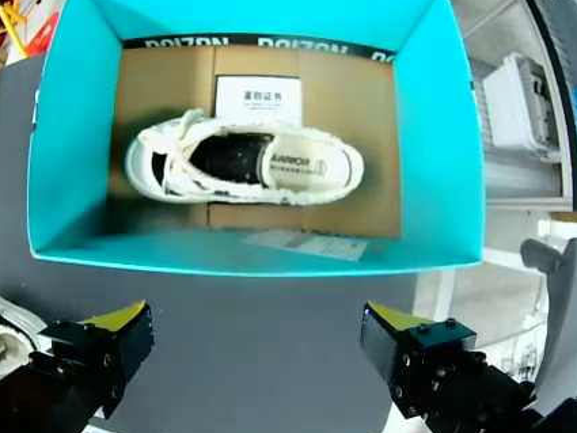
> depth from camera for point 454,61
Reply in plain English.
The camera sees point 454,61 at a depth of 22.5 centimetres.
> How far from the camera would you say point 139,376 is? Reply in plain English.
In this image, the depth of point 139,376 is roughly 33.6 centimetres.
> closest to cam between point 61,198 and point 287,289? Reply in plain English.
Between point 61,198 and point 287,289, the one more in the foreground is point 61,198.
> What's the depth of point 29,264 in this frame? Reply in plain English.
Relative to the camera, point 29,264 sits at a depth of 30.9 centimetres.
